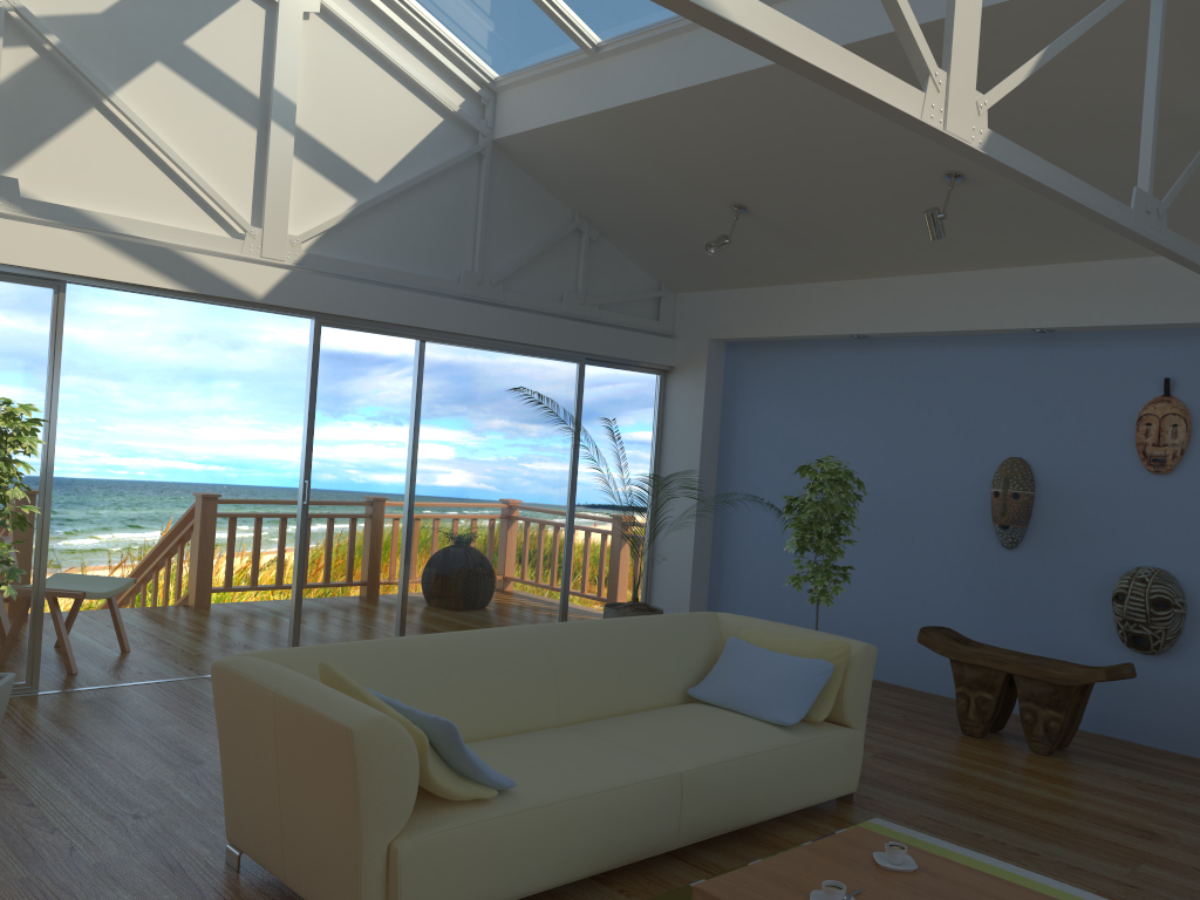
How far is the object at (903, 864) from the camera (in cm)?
304.3
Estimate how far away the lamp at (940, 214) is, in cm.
530.5
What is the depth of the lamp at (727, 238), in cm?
630.5
